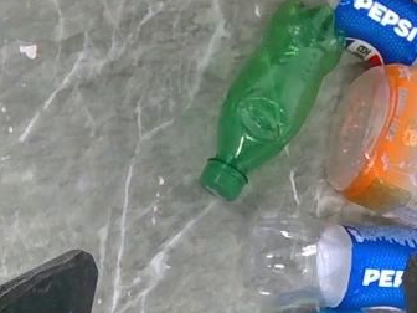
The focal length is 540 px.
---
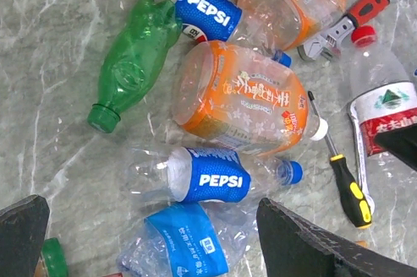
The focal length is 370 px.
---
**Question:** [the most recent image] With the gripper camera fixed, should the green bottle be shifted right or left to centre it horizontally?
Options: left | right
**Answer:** right

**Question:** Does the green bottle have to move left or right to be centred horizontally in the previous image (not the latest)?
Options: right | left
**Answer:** left

